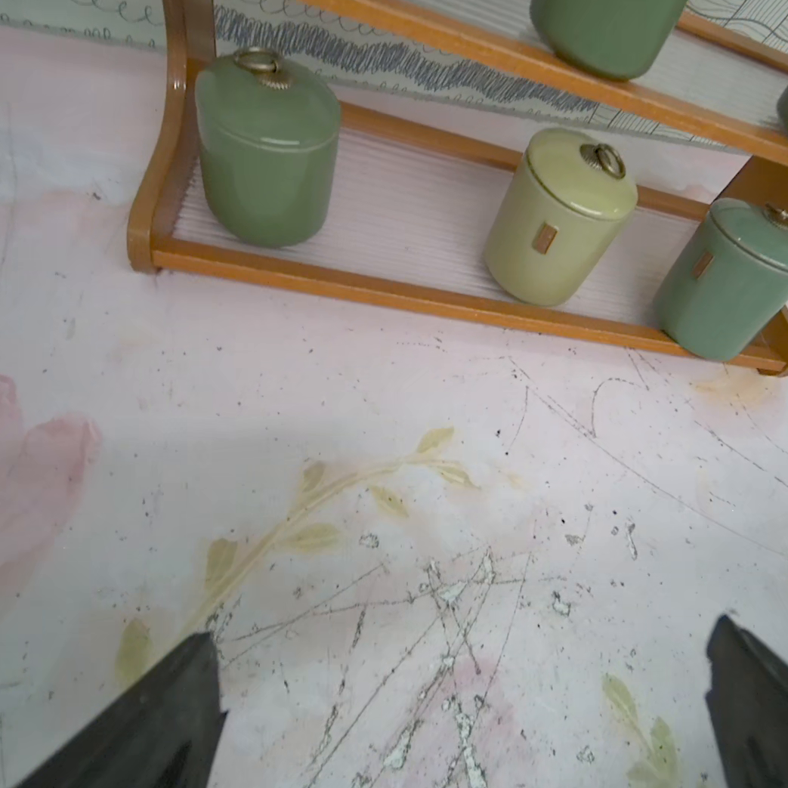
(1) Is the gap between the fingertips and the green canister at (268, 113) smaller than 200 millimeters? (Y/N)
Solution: N.
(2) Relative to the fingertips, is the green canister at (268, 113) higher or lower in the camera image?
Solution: Higher.
